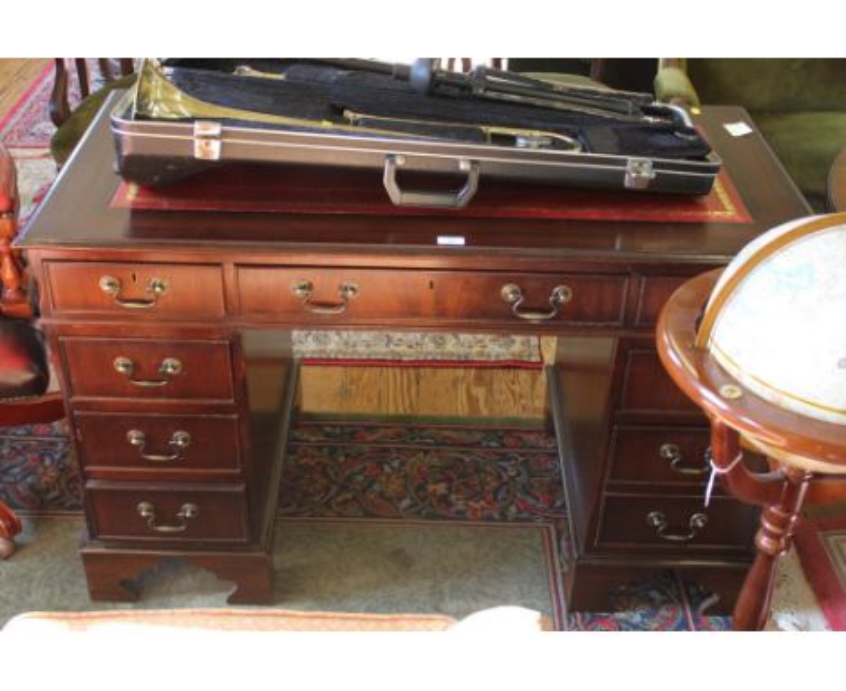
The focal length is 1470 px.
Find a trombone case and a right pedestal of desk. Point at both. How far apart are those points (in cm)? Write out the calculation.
Trombone case: pixel (405, 129), depth ≈ 224.1 cm
Right pedestal of desk: pixel (639, 478), depth ≈ 245.4 cm
Gap in the image plane ≈ 67.4 cm
Depth gap = 245.4 - 224.1 = 21.3 cm
Straight-line distance = √(gap in the image plane² + depth gap²) = √(67.4² + 21.3²) = 70.7 cm
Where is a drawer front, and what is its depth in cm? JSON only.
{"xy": [429, 295], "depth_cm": 221.8}
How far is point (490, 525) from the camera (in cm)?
280.7
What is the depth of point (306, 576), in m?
2.692
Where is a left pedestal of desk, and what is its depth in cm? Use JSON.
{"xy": [165, 424], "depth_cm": 239.7}
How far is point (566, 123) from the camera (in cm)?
231.6
